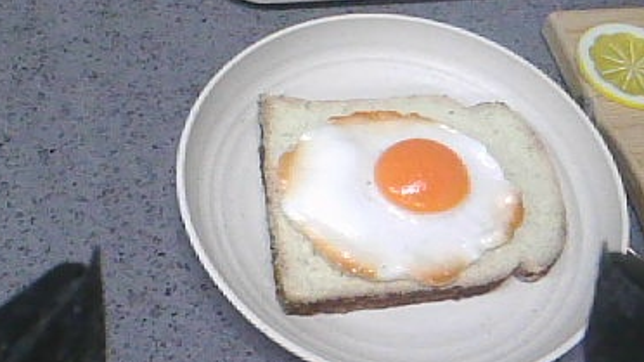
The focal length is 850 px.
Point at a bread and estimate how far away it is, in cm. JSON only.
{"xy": [312, 286], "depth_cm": 34.0}
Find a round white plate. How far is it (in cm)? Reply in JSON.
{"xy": [489, 338], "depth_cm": 35.0}
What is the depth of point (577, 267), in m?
0.373
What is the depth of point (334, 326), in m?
0.345
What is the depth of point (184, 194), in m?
0.350
